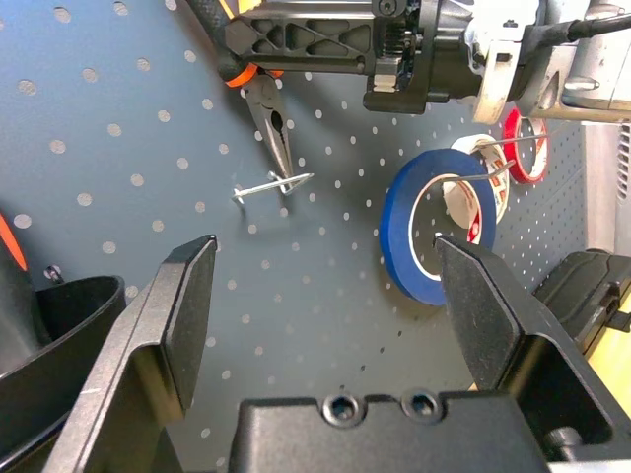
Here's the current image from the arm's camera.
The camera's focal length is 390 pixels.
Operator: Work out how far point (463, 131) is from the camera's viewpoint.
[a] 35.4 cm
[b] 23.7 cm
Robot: a
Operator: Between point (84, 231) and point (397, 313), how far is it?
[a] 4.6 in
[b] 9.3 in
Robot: b
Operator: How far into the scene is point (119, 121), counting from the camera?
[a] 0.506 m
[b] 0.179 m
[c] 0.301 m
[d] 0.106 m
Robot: b
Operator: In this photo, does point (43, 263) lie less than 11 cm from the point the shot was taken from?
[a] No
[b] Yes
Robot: a
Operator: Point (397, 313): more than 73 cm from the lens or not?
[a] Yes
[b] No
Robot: b
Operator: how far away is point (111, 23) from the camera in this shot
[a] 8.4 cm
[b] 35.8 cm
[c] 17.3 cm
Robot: c
